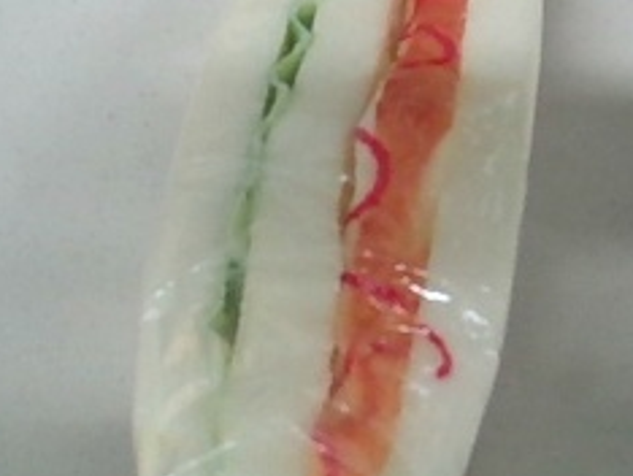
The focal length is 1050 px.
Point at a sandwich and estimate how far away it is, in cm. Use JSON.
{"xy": [336, 304], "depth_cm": 12.7}
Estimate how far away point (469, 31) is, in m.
0.148
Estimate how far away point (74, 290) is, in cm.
21.8
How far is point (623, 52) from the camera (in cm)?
19.6
